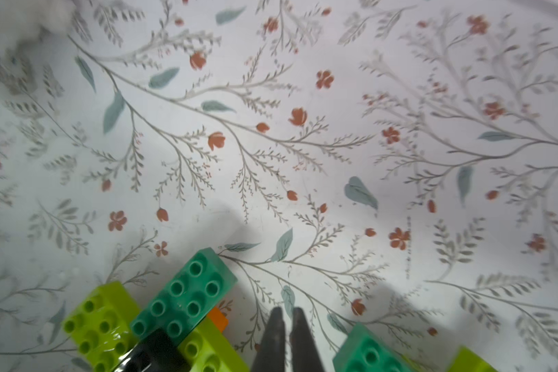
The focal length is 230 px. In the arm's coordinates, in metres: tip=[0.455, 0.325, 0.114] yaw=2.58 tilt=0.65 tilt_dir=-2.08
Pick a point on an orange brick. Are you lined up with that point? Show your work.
Orange brick: at (220, 319)
Going straight down, the gripper lands at: (293, 281)
Gap right in the picture ≈ -0.056 m
Gap up in the picture ≈ -0.026 m
Picture right, in the arm's axes = (cos(yaw), sin(yaw)) = (cos(2.58), sin(2.58)) = (-0.846, 0.533)
Picture up, in the arm's axes = (-sin(yaw), cos(yaw)) = (-0.533, -0.846)
Move = gap right × picture right + gap up × picture up = -0.056 × (-0.846, 0.533) + (-0.026) × (-0.533, -0.846) = (0.061, -0.008) m
New position = tip + move = (0.455, 0.325) + (0.061, -0.008) = (0.516, 0.317) m
Length of the move = √(0.061² + (-0.008)²) = 0.062 m
Lined up (within 0.02 m)? 0.062 ≥ 0.02, so no
